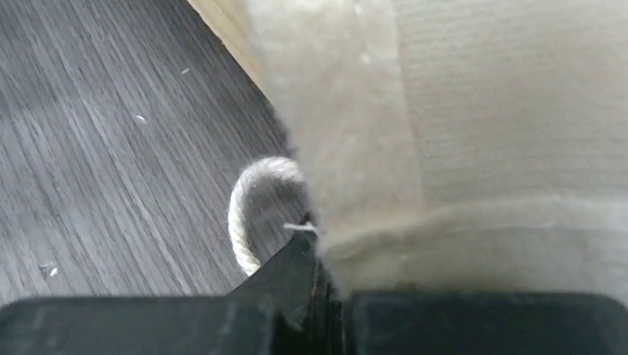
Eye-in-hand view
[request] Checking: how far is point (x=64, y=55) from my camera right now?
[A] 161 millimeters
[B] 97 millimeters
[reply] [A]
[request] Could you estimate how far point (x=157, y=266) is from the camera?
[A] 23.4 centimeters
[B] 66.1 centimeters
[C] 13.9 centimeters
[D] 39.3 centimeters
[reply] [C]
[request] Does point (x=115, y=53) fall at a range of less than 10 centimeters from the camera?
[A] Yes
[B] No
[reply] [B]
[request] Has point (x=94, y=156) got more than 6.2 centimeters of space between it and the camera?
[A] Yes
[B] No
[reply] [A]
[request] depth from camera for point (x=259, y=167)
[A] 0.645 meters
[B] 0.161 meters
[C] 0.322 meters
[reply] [B]
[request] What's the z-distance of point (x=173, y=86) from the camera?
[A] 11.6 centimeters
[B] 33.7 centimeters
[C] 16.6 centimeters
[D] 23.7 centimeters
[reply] [C]
